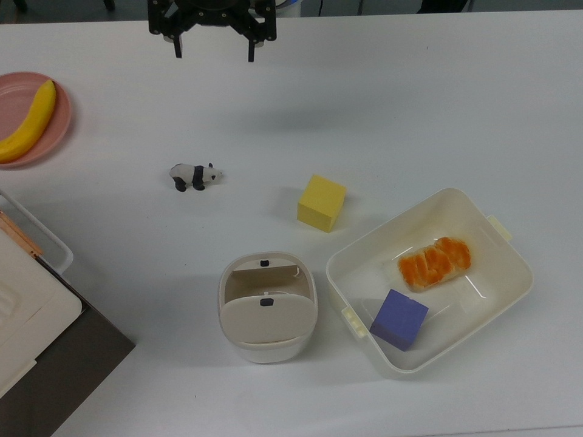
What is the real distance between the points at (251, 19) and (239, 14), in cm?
3.6
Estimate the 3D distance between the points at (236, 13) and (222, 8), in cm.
4.3
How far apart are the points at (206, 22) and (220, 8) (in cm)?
6.0
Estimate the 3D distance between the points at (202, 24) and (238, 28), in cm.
4.3
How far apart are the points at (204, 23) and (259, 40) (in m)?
0.068
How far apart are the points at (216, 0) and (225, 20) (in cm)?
5.1
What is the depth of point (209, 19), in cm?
62.9
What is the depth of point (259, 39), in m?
0.662
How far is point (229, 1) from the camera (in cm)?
57.6
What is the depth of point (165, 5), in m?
0.614
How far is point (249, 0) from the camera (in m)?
0.614
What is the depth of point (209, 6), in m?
0.575
